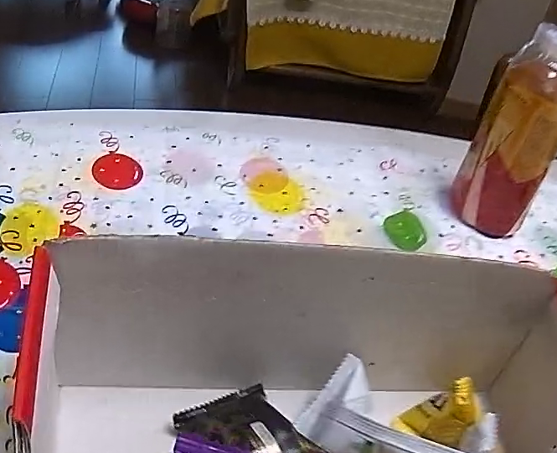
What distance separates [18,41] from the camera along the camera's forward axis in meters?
2.244

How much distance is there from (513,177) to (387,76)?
1.695 m

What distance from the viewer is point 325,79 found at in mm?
2112

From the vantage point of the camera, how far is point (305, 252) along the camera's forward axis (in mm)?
298

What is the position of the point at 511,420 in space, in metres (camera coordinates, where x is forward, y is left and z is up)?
(0.356, -0.146, -0.113)

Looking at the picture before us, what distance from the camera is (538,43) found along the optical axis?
0.449 metres

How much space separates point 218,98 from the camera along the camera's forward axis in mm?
2113

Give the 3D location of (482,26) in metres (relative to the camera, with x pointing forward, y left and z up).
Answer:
(2.167, -0.752, 0.760)

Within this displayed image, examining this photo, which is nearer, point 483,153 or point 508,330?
point 508,330

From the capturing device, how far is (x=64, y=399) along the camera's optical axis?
32.3 cm

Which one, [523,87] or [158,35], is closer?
[523,87]

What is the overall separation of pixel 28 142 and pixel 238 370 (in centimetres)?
29.2

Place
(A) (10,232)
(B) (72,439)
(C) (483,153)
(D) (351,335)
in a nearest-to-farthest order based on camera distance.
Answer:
(B) (72,439)
(D) (351,335)
(A) (10,232)
(C) (483,153)

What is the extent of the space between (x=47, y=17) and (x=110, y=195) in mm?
2333

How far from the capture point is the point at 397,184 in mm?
554

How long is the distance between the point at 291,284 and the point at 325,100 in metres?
1.908

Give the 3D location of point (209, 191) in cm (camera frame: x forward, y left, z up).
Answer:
(49.3, 5.3, 2.8)

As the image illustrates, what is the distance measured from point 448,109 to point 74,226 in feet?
6.737

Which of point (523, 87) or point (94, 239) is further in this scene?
point (523, 87)

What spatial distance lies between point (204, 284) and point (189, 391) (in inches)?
3.16

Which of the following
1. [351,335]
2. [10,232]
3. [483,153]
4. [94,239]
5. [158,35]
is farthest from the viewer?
[158,35]

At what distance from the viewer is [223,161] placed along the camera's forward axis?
0.528 meters

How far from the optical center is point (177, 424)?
31.7 cm
